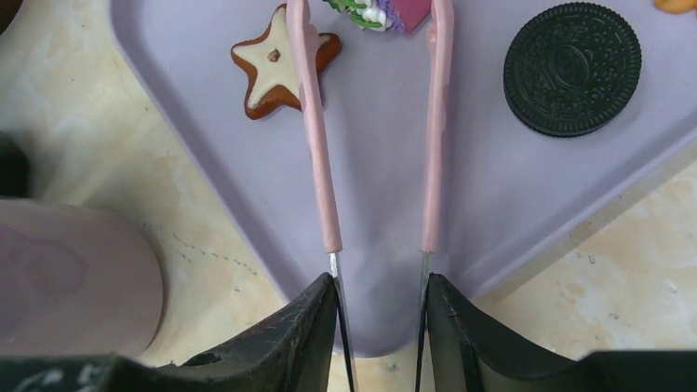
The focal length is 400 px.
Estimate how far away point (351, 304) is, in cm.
17.0
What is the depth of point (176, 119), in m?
0.186
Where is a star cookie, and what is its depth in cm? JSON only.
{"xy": [280, 61], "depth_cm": 16.8}
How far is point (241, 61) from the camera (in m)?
0.174
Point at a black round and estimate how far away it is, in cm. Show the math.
Pixel: (572, 68)
Edges: (503, 70), (639, 70)
Size in the image = 639 - 503 = 136 px
Real size ≈ 4.5 cm
Depth = focal length × real size / size in the image = 400 × 4.5 / 136 = 13.2 cm
